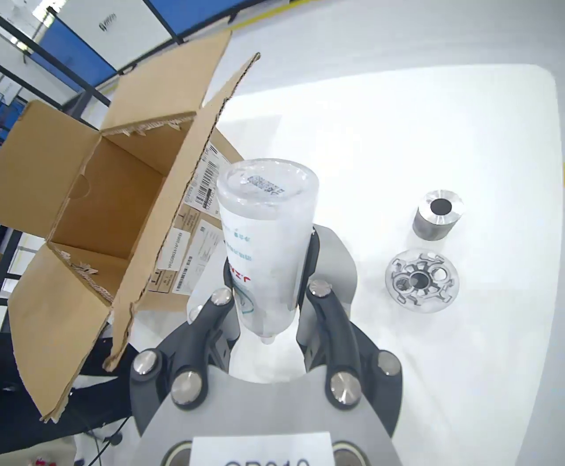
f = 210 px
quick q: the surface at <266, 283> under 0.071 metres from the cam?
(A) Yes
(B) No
B
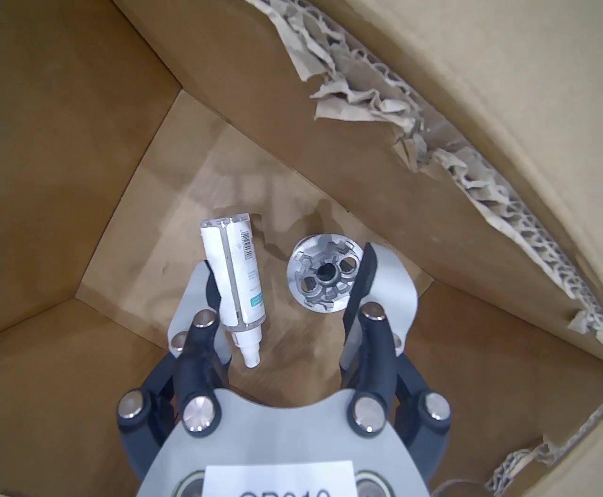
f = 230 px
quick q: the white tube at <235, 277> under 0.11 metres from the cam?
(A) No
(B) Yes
A
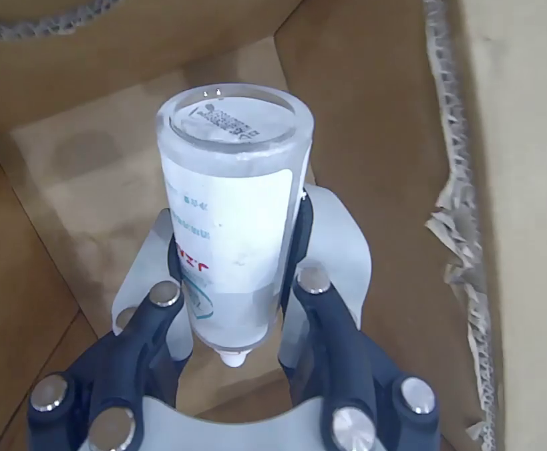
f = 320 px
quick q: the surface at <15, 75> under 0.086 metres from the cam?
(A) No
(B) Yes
A
